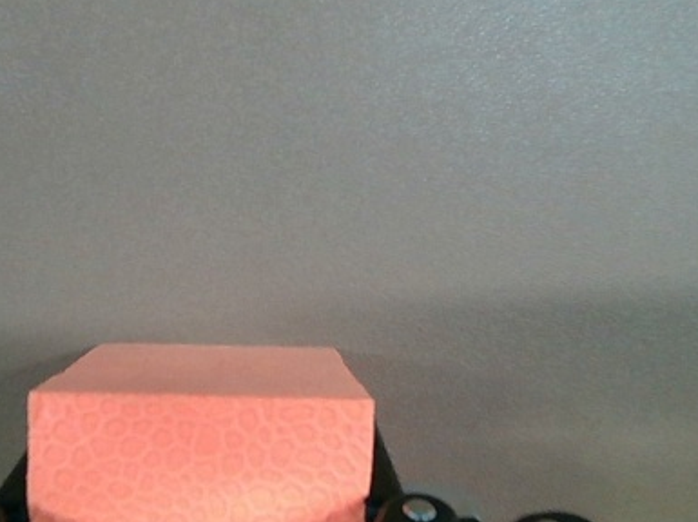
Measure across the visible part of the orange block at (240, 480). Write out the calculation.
Actual span: about 5.7 cm
Opposite edges: (28, 480), (368, 480)
Span in the image = 368 - 28 = 340 px
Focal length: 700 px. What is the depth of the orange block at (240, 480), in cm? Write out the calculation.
Depth = focal length * actual span / span in the image = 700 * 5.7 / 340 = 11.7 cm
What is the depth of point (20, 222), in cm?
17.9
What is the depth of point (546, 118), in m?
0.181
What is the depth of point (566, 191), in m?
0.181
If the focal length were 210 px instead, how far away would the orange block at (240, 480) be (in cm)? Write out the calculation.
Depth = focal length * actual span / span in the image = 210 * 5.7 / 340 = 3.5 cm
